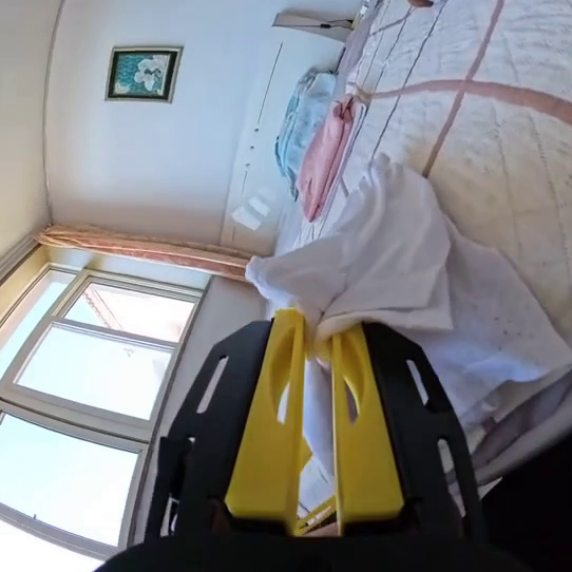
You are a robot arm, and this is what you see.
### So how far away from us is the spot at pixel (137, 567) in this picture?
3.5 centimeters.

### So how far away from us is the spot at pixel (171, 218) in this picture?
252.5 centimeters.

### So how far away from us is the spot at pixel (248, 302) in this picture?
234.6 centimeters.

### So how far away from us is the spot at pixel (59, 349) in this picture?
187.9 centimeters.

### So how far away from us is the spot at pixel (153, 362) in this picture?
199.0 centimeters.

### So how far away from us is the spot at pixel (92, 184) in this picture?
233.6 centimeters.

